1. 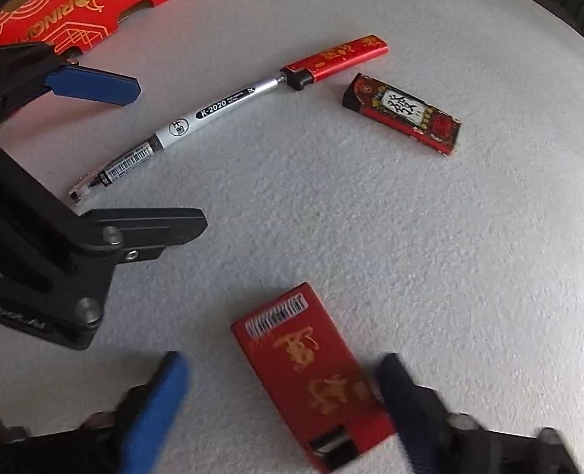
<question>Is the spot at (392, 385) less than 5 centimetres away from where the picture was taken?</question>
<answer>no</answer>
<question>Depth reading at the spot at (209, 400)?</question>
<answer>It's 11.1 centimetres away.</answer>
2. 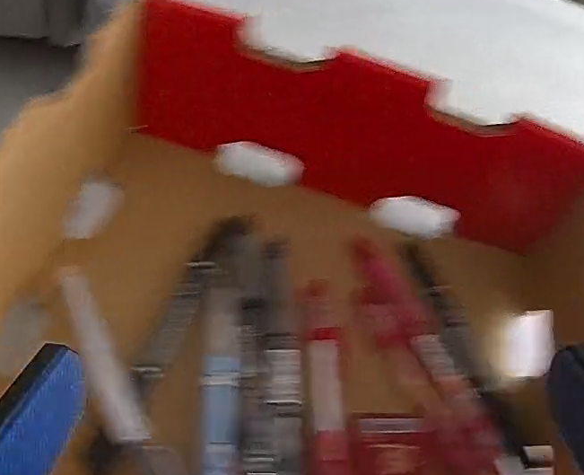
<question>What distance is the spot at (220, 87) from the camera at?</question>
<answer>23.7 centimetres from the camera.</answer>
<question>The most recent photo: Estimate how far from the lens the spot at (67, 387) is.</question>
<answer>Close to 10.1 centimetres.</answer>
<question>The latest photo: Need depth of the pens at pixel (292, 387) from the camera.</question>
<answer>I'd say 20.5 centimetres.</answer>
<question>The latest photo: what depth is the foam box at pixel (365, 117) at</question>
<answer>The depth is 23.4 centimetres.</answer>
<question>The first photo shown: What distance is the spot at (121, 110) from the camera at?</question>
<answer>It's about 16.2 centimetres away.</answer>
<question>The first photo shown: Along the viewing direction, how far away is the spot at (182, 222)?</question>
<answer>The camera is 11.8 centimetres from the spot at (182, 222).</answer>
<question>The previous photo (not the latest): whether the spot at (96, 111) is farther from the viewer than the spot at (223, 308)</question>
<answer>yes</answer>
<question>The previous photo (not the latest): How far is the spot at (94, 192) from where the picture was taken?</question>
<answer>Its depth is about 13.9 centimetres.</answer>
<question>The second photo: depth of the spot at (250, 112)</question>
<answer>I'd say 24.5 centimetres.</answer>
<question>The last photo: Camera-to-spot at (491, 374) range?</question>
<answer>23.1 centimetres, roughly.</answer>
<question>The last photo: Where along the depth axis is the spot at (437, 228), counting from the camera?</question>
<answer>It's about 27.4 centimetres away.</answer>
